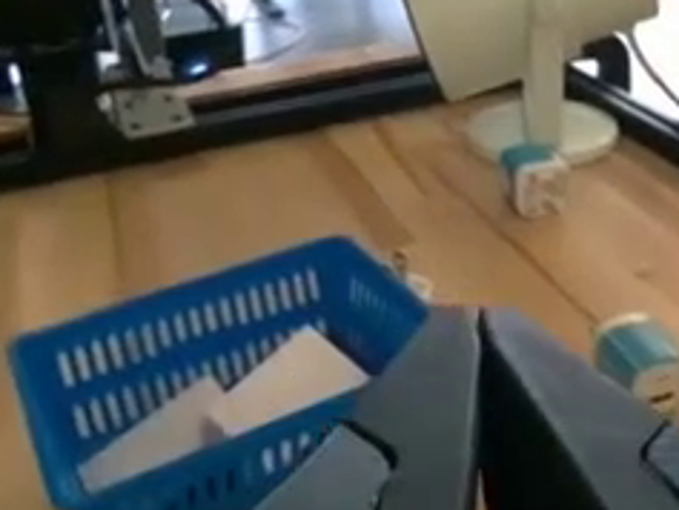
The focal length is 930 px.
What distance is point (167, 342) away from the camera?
410 millimetres

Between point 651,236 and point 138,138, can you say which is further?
point 138,138

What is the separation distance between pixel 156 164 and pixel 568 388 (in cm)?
62.1

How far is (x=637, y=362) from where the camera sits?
0.375m

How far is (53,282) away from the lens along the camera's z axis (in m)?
0.544

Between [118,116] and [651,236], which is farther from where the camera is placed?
[118,116]

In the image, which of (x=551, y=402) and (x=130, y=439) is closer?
(x=551, y=402)

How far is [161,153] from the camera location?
687mm

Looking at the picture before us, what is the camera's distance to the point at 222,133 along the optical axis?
0.695 m

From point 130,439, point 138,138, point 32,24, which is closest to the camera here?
point 130,439

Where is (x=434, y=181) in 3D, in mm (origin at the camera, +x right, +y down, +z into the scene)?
(62, -48, 606)

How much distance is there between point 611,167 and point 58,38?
0.374m

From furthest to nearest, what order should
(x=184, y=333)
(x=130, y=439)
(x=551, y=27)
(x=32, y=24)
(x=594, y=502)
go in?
1. (x=32, y=24)
2. (x=551, y=27)
3. (x=184, y=333)
4. (x=130, y=439)
5. (x=594, y=502)

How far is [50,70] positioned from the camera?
2.104 ft

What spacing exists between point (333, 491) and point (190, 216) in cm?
54.5

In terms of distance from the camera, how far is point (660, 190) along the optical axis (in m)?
0.563

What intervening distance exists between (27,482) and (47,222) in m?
0.254

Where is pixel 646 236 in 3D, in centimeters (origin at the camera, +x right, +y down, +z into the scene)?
(17.3, -1.1, 51.6)

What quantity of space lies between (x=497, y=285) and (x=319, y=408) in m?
0.188

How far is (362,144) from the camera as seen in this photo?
672 millimetres

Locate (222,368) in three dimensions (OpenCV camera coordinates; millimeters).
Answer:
(-51, 50, 423)

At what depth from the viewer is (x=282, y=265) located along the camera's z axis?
0.425 metres

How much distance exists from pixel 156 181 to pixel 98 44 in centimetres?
10.2
